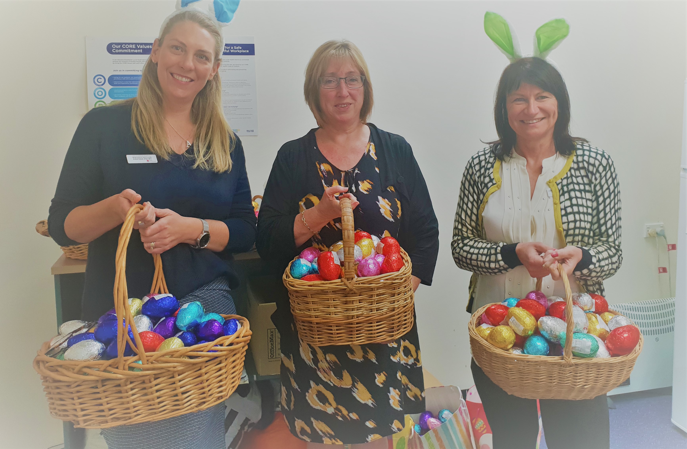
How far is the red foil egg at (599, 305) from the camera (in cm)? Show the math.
Edges: (593, 293), (599, 314)
Real size ≈ 7.8 cm
Apparent size = √((599 - 593)² + (314 - 293)²) = 22 px
Focal length ≈ 440 px
Distance from the camera = focal length × real size / apparent size = 440 × 7.8 / 22 = 156.0 cm
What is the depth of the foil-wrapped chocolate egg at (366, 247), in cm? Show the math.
Edges: (362, 238), (371, 256)
Real size ≈ 6.0 cm
Apparent size = √((371 - 362)² + (256 - 238)²) = 20 px
Distance from the camera = focal length × real size / apparent size = 440 × 6.0 / 20 = 132.0 cm
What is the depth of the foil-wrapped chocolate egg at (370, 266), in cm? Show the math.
Edges: (357, 267), (380, 267)
Real size ≈ 6.8 cm
Apparent size = 380 - 357 = 23 px
Distance from the camera = focal length × real size / apparent size = 440 × 6.8 / 23 = 130.1 cm
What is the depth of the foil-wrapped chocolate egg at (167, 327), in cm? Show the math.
Edges: (152, 330), (179, 330)
Real size ≈ 6.9 cm
Apparent size = 179 - 152 = 27 px
Distance from the camera = focal length × real size / apparent size = 440 × 6.9 / 27 = 112.4 cm
